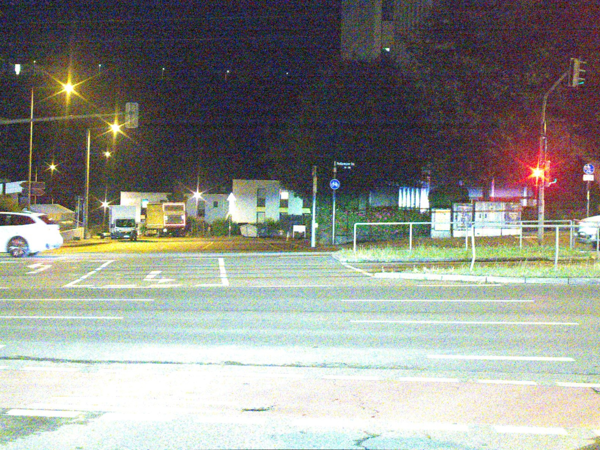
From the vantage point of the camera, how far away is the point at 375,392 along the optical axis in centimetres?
1092

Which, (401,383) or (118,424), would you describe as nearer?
(118,424)

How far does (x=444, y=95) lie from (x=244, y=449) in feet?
147

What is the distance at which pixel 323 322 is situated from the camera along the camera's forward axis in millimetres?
17023

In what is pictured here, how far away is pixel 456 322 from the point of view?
17086 mm

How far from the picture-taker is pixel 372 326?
16.6 m

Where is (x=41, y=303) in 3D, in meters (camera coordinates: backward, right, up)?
(-19.89, -4.00, -1.21)

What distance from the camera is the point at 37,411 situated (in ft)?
31.4

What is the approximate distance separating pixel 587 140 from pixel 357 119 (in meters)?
12.1

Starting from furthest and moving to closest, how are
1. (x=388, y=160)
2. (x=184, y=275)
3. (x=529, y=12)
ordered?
(x=388, y=160) → (x=529, y=12) → (x=184, y=275)

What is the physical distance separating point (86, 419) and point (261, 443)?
1.54 m

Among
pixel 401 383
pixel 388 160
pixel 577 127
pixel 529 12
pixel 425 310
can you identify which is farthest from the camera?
pixel 577 127

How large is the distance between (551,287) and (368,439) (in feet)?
47.7

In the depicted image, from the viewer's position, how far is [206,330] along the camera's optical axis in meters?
15.8

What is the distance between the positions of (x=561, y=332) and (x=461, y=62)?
3826cm

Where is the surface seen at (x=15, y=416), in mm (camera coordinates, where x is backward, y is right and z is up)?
(-9347, -2074, -1383)

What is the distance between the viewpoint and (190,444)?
8380 mm

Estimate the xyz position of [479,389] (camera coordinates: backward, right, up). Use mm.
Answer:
(-11213, 1568, -1421)

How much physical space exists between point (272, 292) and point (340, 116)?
3719cm

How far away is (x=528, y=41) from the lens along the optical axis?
53206mm

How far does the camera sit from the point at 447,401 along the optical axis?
10.5m

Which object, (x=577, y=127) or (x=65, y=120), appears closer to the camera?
(x=65, y=120)

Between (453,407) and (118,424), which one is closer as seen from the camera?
(118,424)
